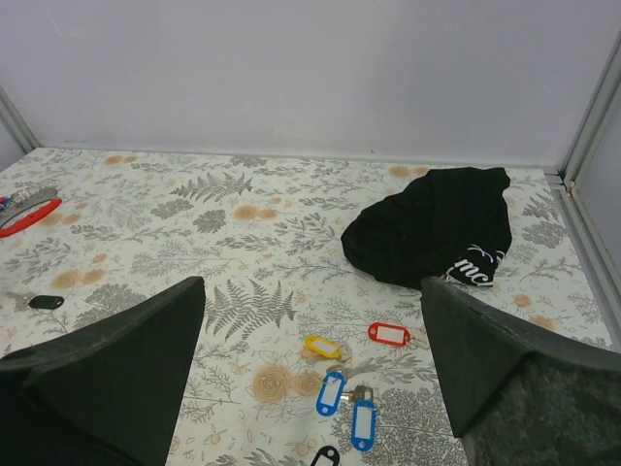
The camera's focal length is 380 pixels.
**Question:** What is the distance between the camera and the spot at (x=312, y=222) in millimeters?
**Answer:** 611 millimetres.

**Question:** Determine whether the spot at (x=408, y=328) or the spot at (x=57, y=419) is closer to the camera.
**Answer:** The spot at (x=57, y=419).

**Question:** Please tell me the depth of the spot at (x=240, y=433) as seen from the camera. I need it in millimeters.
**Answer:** 380 millimetres.

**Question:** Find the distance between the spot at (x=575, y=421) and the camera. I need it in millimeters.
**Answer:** 62 millimetres.

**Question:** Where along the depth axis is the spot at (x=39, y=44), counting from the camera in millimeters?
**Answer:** 735 millimetres.

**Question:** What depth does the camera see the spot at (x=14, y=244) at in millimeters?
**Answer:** 631 millimetres.

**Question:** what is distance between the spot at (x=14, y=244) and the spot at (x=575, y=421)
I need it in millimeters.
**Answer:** 790 millimetres.

